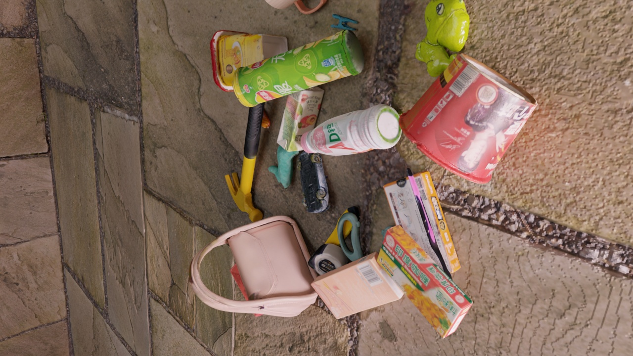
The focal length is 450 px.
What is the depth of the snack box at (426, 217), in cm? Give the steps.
Edge pixels: (415, 174), (450, 275)
Real size ≈ 16.4 cm
Size in the image = √((450 - 415)² + (275 - 174)²) = 107 px
Depth = focal length · real size / size in the image = 450 · 16.4 / 107 = 69.0 cm
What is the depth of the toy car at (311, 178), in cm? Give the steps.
Edge pixels: (307, 153), (317, 213)
Real size ≈ 11.4 cm
Size in the image = √((317 - 307)² + (213 - 153)²) = 61 px
Depth = focal length · real size / size in the image = 450 · 11.4 / 61 = 84.1 cm
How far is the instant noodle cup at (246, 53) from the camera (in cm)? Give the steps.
Edge pixels: (210, 48), (288, 48)
Real size ≈ 14.9 cm
Size in the image = 288 - 210 = 78 px
Depth = focal length · real size / size in the image = 450 · 14.9 / 78 = 86.0 cm
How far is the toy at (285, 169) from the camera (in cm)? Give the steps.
Edge pixels: (296, 151), (285, 188)
Real size ≈ 7.9 cm
Size in the image = √((296 - 285)² + (188 - 151)²) = 39 px
Depth = focal length · real size / size in the image = 450 · 7.9 / 39 = 91.2 cm
